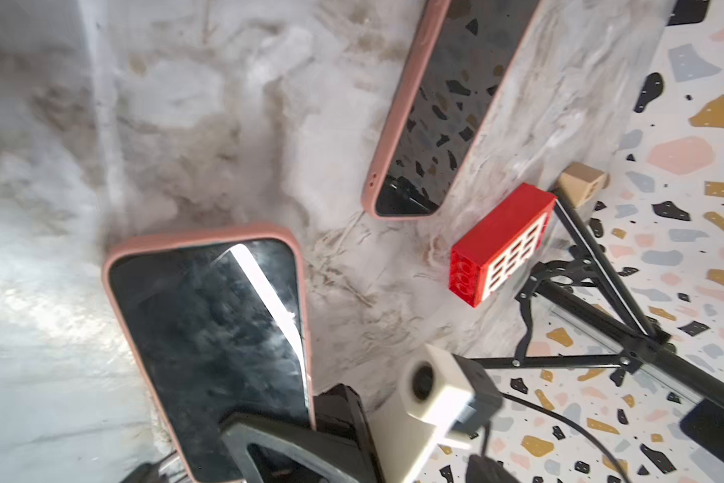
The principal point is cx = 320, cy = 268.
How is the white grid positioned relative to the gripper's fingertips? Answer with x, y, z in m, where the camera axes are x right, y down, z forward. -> (0.190, -0.084, 0.218)
